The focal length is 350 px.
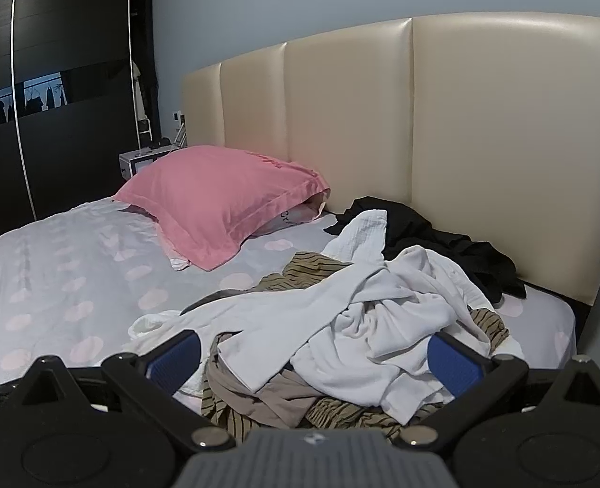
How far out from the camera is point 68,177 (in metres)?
2.093

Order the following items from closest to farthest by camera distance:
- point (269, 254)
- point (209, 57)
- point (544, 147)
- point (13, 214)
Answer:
point (544, 147), point (269, 254), point (209, 57), point (13, 214)

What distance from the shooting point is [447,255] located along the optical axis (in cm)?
65.3

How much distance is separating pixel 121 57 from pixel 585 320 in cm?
284.6

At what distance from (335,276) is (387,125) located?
0.483 metres

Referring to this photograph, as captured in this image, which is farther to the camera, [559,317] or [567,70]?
[559,317]

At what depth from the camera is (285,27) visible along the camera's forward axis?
3.629 ft

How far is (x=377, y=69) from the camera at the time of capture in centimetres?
75.9

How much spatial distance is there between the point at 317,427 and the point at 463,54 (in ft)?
2.267

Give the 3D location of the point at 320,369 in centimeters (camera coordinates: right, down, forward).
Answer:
(2.0, 13.2, 35.7)

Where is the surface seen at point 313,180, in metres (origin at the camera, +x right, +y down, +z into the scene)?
(0.038, -0.181, 1.007)

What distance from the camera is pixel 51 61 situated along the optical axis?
68.77 inches

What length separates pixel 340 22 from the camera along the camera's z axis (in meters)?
0.920

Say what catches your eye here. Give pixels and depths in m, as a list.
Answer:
- clothes (369, 309): 0.425 m
- headboard (511, 143): 0.567 m

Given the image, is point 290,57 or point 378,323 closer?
point 378,323

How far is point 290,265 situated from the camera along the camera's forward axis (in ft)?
2.381

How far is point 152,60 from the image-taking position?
2249mm

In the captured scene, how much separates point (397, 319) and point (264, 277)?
0.366 m
